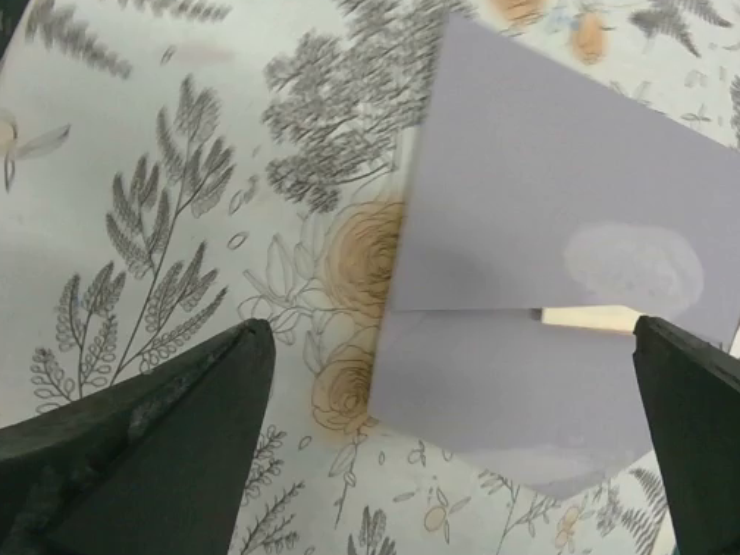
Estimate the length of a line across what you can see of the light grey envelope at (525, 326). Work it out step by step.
True size ≈ 15.3 cm
Edges: (469, 459), (624, 97)
Size in pixels = √((624 − 469)² + (459 − 97)²) = 394 px
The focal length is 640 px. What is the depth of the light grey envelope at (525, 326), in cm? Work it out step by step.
Distance from the camera = focal length × true size / size in pixels = 640 × 15.3 / 394 = 24.9 cm
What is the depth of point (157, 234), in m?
0.16
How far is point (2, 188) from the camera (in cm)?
13.7
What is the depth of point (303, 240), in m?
0.18
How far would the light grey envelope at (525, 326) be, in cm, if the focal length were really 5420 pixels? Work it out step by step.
Distance from the camera = focal length × true size / size in pixels = 5420 × 15.3 / 394 = 210.5 cm
